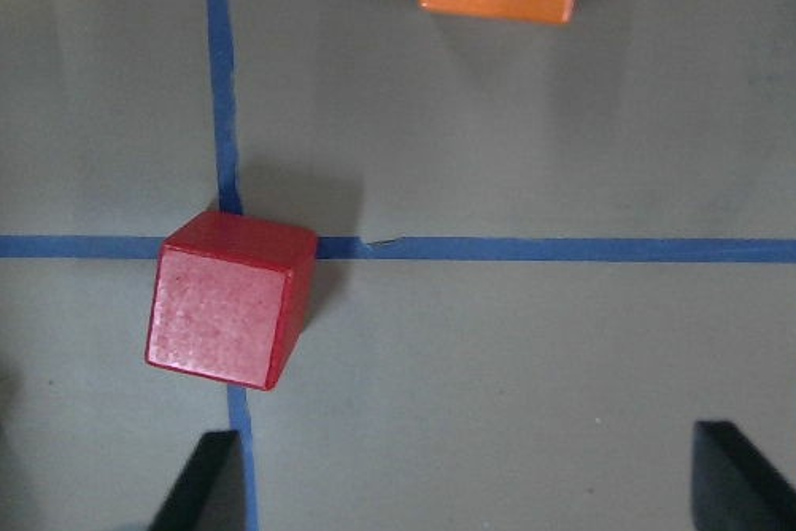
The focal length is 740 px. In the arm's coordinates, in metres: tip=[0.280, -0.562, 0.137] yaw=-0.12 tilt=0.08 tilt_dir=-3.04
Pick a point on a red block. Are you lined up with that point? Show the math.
Red block: at (234, 272)
Going straight down, the gripper lands at: (465, 271)
Gap right in the picture ≈ -0.080 m
Gap up in the picture ≈ 0.013 m
Picture right, in the arm's axes = (cos(yaw), sin(yaw)) = (cos(-0.12), sin(-0.12)) = (0.993, -0.120)
Picture up, in the arm's axes = (-sin(yaw), cos(yaw)) = (0.120, 0.993)
Move = gap right × picture right + gap up × picture up = -0.080 × (0.993, -0.120) + 0.013 × (0.120, 0.993) = (-0.078, 0.023) m
Goal = tip + move = (0.280, -0.562) + (-0.078, 0.023) = (0.202, -0.539) m
Length of the move = √((-0.078)² + 0.023²) = 0.081 m
Lined up (within 0.02 m)? 0.081 ≥ 0.02, so no
